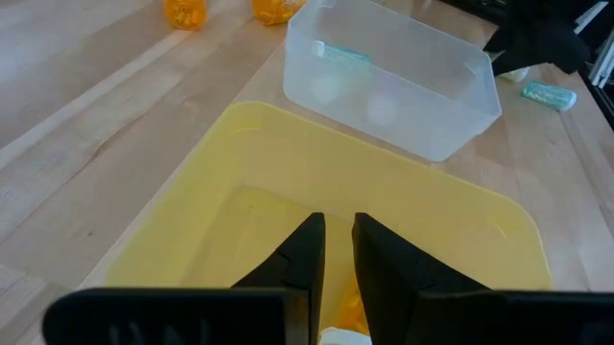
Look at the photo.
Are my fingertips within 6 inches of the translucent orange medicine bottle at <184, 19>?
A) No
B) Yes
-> A) No
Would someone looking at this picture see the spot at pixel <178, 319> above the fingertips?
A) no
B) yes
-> A) no
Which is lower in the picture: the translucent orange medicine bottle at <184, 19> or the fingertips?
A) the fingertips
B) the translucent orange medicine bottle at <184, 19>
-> A) the fingertips
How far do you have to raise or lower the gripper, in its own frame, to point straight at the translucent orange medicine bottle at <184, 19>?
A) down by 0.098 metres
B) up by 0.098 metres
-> B) up by 0.098 metres
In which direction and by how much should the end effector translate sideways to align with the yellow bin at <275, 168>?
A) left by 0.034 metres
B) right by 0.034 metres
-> A) left by 0.034 metres
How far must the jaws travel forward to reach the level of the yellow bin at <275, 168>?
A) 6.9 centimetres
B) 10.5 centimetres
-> B) 10.5 centimetres
